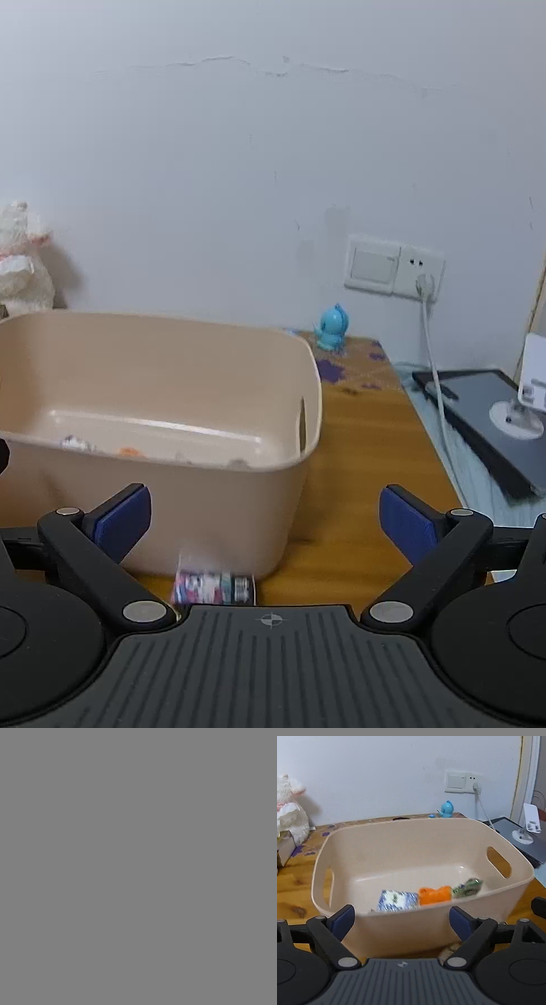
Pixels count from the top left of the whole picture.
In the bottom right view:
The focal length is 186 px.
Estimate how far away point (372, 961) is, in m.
0.060
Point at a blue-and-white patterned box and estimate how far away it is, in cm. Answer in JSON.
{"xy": [397, 900], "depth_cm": 30.1}
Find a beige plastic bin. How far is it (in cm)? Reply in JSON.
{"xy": [514, 860], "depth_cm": 26.2}
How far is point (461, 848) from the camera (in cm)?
38.0
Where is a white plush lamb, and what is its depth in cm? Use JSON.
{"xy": [283, 806], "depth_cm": 43.6}
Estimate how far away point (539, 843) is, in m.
0.601
